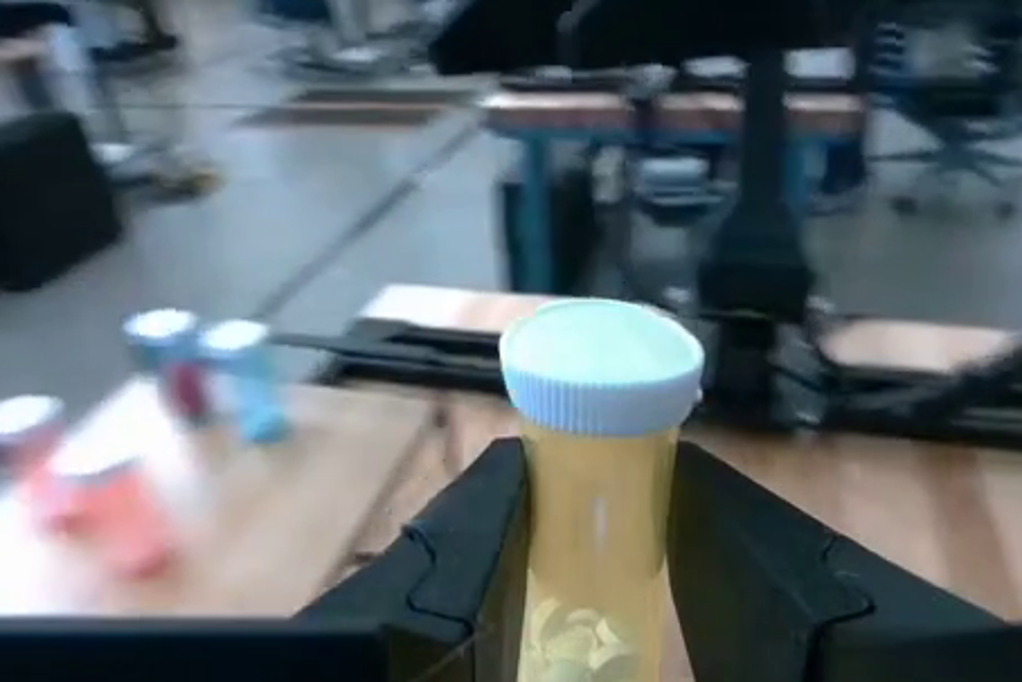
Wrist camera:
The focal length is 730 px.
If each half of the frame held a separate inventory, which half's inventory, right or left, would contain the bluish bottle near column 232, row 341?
Left
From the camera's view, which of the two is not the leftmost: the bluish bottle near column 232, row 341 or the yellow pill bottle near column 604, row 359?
The yellow pill bottle
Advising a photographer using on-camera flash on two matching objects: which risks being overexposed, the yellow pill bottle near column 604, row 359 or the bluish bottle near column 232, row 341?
The yellow pill bottle
